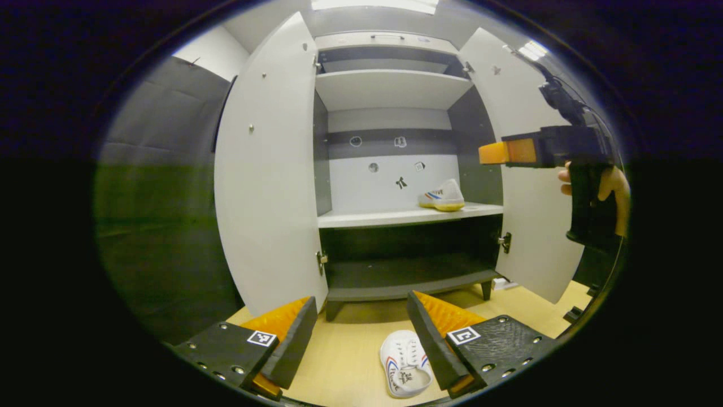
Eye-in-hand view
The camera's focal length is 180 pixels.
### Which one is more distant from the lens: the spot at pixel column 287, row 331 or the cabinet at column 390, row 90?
It would be the cabinet at column 390, row 90.

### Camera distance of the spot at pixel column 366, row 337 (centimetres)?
Depth: 33.0 centimetres.

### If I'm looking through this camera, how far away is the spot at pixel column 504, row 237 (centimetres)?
The depth is 35.1 centimetres.

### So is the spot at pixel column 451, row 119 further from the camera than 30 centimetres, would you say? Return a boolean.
True

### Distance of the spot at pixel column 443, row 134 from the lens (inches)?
23.6 inches from the camera.

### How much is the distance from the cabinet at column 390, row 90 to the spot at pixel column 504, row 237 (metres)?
Best guess: 0.613 metres.

